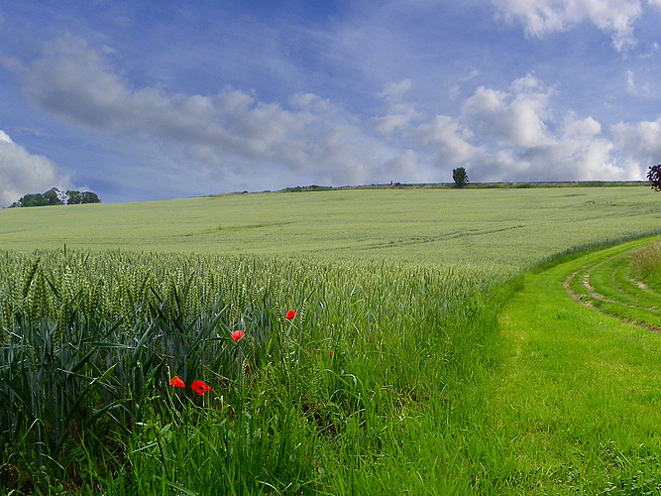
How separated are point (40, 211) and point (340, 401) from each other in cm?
5711

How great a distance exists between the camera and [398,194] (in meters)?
58.8

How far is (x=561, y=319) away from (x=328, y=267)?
175 inches

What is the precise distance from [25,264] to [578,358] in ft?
18.3

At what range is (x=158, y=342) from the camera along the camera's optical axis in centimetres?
347

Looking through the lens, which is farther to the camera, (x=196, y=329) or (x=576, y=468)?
(x=196, y=329)

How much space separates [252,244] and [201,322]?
20.2 meters

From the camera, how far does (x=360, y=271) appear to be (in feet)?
30.7

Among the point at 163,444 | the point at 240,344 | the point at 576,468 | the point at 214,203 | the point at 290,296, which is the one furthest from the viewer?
the point at 214,203

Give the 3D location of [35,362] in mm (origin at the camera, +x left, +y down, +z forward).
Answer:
(1518, 593, 2725)

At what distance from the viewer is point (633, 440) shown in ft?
10.9

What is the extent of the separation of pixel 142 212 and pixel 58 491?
48966 millimetres

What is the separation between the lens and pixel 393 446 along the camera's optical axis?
3.11m

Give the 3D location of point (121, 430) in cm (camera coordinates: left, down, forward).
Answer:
(120, 105, 300)

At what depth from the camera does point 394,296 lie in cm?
662

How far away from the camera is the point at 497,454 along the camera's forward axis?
311cm

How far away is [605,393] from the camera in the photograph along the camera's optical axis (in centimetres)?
435

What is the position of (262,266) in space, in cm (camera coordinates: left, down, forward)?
(136, 37, 1025)

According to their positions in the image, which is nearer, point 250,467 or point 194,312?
point 250,467

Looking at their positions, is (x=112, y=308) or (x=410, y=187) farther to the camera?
(x=410, y=187)

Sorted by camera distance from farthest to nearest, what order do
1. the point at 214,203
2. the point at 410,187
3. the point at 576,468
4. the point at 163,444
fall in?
the point at 410,187 > the point at 214,203 > the point at 576,468 > the point at 163,444

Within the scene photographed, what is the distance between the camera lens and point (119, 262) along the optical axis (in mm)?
10503

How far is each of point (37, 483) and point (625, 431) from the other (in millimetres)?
3721
